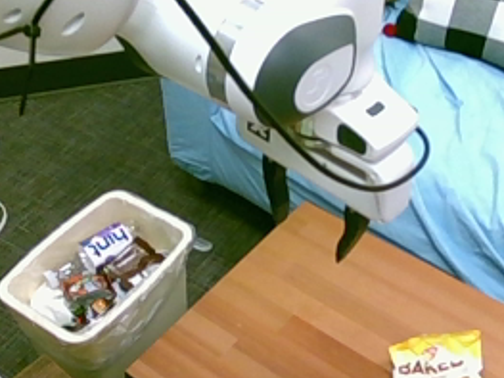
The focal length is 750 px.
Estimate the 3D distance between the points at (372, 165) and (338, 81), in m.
0.105
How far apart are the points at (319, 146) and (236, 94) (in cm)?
17.2
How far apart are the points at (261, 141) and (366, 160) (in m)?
0.147
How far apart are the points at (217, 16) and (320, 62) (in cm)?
8.5
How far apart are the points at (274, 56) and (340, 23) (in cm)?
6.4
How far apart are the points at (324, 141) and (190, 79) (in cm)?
16.0
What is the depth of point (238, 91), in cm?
56.3
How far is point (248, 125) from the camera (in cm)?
77.8
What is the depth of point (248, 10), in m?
0.553
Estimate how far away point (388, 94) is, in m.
0.672
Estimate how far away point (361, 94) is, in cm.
66.0
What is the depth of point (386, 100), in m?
0.668
